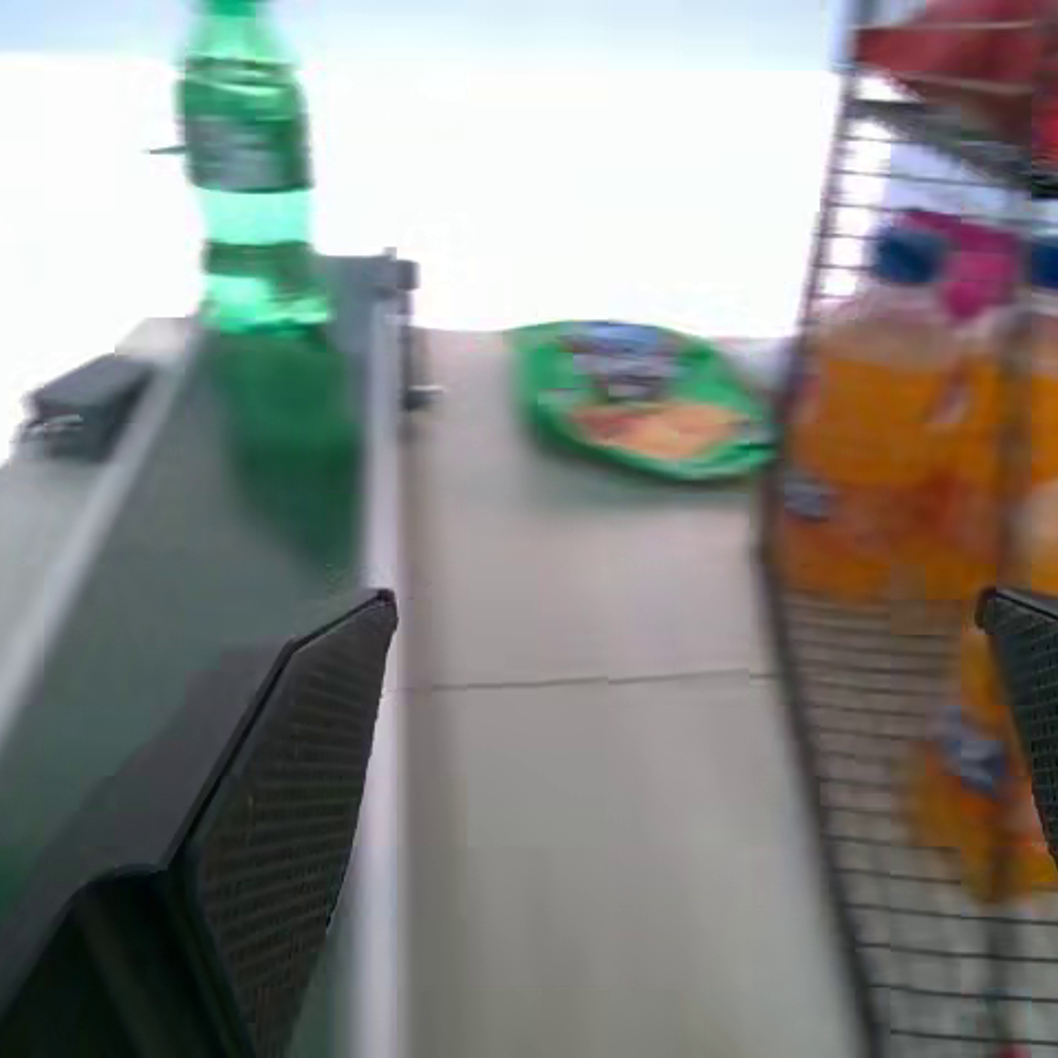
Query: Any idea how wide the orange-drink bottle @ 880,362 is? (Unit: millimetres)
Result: Best guess: 53mm.
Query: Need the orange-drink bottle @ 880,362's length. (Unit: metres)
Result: It comes to about 0.16m.
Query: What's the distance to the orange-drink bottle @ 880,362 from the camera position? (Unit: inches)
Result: It's about 13in away.
